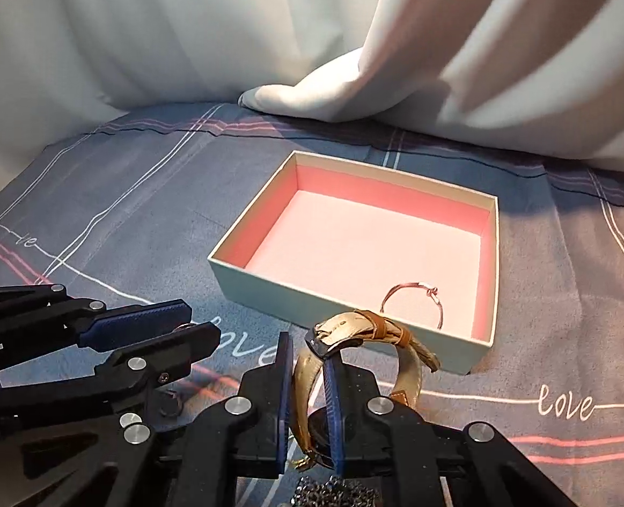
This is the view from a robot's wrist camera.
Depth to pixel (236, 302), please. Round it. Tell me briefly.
The estimated depth of pixel (236, 302) from the camera is 10in.
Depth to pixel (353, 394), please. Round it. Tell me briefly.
The estimated depth of pixel (353, 394) from the camera is 3in.
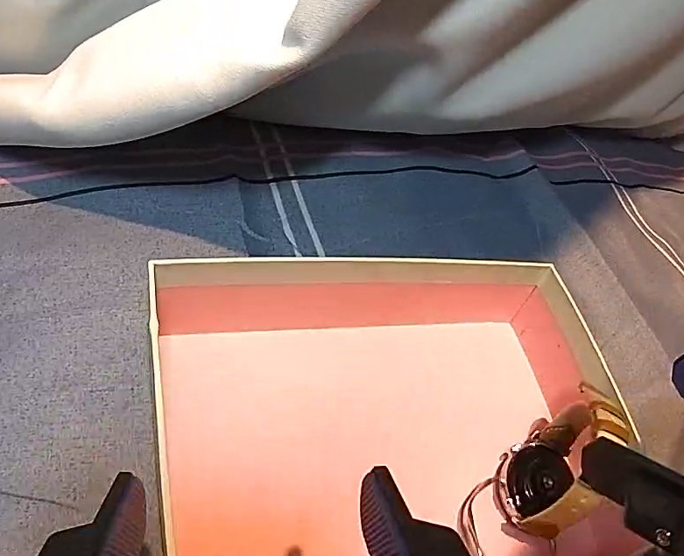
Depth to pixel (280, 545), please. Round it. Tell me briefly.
The estimated depth of pixel (280, 545) from the camera is 7in.
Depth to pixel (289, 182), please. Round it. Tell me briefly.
The estimated depth of pixel (289, 182) from the camera is 13in.
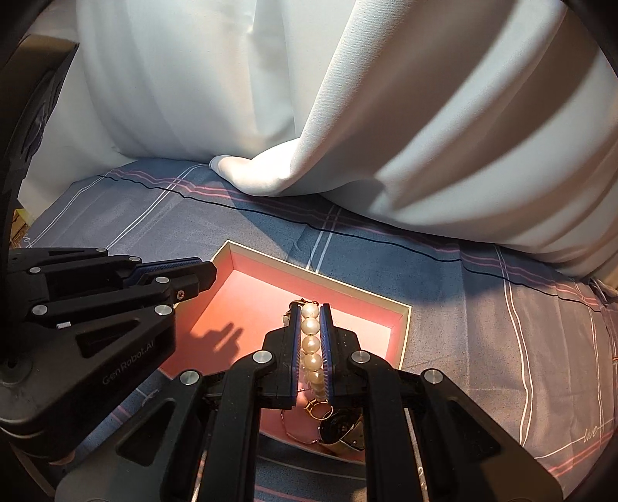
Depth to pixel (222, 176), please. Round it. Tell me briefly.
The estimated depth of pixel (222, 176) from the camera is 15in.
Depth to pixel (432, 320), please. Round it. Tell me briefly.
The estimated depth of pixel (432, 320) from the camera is 9in.
